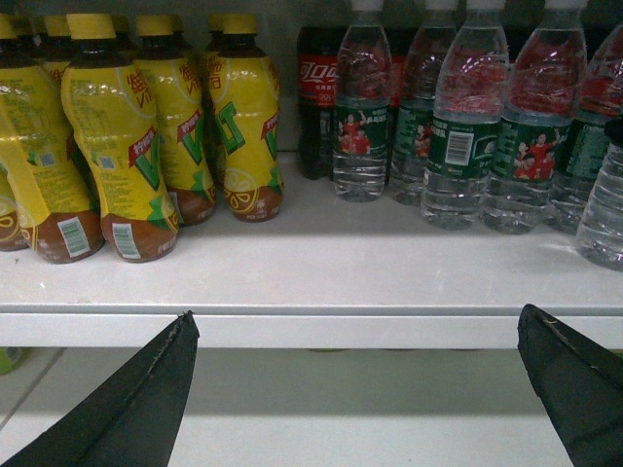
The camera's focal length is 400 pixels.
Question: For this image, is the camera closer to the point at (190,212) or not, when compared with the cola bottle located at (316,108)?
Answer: yes

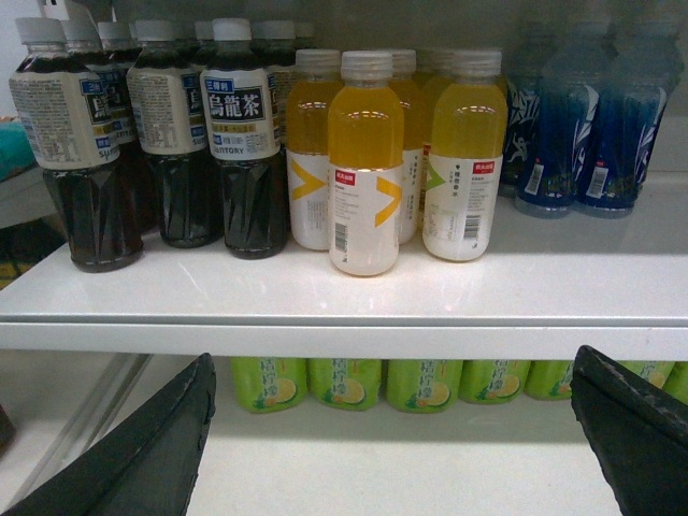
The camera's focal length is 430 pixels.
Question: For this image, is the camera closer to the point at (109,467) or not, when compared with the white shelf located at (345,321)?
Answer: yes

